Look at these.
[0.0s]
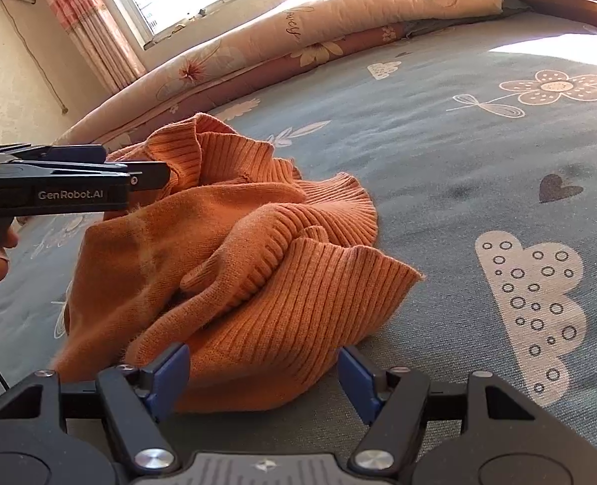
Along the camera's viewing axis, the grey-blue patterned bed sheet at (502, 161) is 30.0 cm out.
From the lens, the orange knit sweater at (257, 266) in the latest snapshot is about 20.9 cm away.
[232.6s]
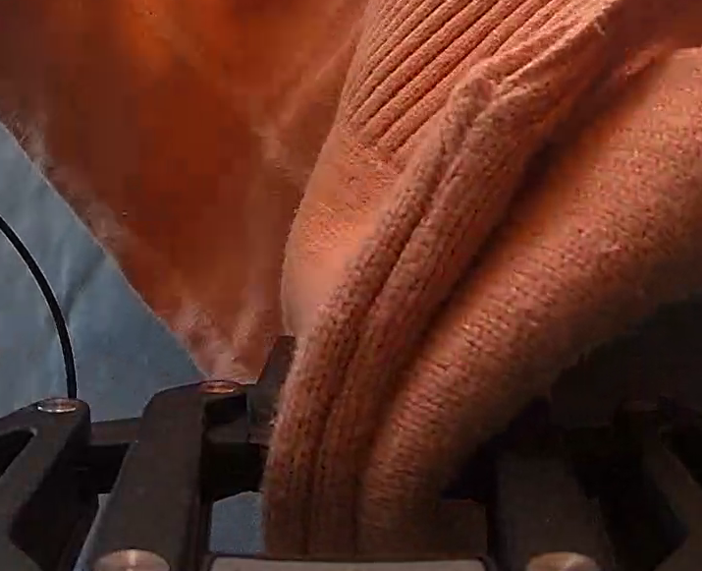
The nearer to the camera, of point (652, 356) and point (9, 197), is point (652, 356).
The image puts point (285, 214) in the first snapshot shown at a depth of 23.6 cm.
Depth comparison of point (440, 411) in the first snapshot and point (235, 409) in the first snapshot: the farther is point (235, 409) in the first snapshot.
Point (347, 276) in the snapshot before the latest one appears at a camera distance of 21.1 cm.
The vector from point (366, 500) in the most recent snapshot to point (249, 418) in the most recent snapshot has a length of 2.1 cm.
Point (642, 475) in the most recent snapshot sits 7.7 cm from the camera.
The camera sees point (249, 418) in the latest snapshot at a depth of 10.1 cm.
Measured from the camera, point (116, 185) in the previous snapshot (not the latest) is 17.3 cm away.
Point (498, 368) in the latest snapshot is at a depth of 8.6 cm.
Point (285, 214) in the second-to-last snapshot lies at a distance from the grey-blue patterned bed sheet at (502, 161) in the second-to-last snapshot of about 21.4 cm.
